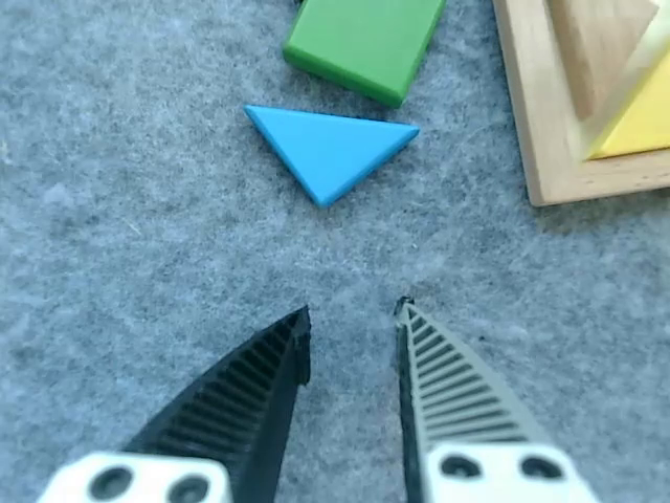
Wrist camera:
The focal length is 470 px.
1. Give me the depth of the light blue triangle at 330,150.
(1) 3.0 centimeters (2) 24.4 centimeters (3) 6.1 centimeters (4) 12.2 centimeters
4
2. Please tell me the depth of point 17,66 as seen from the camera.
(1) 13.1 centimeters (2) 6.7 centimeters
1
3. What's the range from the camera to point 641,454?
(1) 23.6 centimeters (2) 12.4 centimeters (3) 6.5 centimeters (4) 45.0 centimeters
2
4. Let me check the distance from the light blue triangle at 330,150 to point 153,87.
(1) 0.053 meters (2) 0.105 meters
1
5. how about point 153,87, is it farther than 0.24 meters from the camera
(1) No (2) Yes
1
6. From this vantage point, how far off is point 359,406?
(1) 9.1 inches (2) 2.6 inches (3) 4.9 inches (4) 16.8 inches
3
